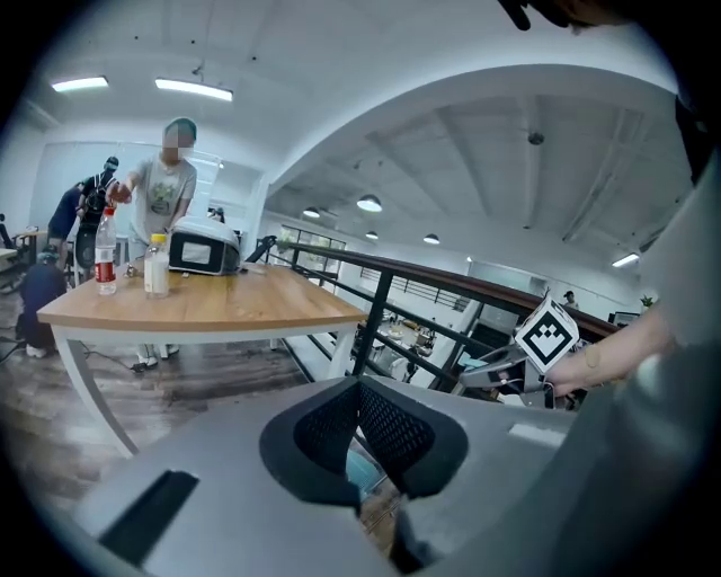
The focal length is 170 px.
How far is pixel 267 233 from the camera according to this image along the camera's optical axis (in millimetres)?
5657

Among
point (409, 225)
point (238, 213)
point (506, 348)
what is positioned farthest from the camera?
point (409, 225)

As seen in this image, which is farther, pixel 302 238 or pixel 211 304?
pixel 302 238

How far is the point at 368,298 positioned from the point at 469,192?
4701mm

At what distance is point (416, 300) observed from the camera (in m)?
6.88

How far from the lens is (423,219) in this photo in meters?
6.14

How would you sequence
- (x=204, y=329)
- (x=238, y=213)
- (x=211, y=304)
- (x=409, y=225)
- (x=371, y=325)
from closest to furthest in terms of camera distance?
(x=204, y=329) → (x=211, y=304) → (x=371, y=325) → (x=238, y=213) → (x=409, y=225)

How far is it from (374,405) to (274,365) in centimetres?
145.6

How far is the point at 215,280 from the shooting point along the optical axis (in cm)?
58.2

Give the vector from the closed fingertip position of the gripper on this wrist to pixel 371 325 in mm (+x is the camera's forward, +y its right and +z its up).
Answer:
(819, 57, -140)

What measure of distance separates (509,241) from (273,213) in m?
8.00

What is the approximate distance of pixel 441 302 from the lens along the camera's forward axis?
20.240 ft

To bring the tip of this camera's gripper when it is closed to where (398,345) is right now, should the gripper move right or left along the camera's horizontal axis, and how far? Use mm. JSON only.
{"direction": "right", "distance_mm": 185}

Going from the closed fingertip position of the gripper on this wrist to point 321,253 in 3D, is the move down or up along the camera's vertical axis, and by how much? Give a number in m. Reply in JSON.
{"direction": "up", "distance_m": 0.357}

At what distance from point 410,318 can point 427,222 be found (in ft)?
20.90

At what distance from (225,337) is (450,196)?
18.311 ft

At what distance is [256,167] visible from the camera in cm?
264.3

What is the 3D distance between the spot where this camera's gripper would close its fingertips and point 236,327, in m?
0.40

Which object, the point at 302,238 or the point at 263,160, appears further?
the point at 302,238

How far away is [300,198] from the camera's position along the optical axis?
5806mm

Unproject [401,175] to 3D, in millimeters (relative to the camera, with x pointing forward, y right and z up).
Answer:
(3728, 1054, 2881)

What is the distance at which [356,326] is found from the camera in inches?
26.26

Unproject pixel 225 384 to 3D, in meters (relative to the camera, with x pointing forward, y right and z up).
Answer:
(0.878, -0.890, -0.632)

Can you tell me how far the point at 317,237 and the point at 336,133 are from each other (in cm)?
583.4

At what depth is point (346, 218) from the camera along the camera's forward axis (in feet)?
22.68

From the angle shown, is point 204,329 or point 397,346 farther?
point 397,346

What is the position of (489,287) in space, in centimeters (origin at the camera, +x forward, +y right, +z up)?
(52.7, 46.8, 0.8)
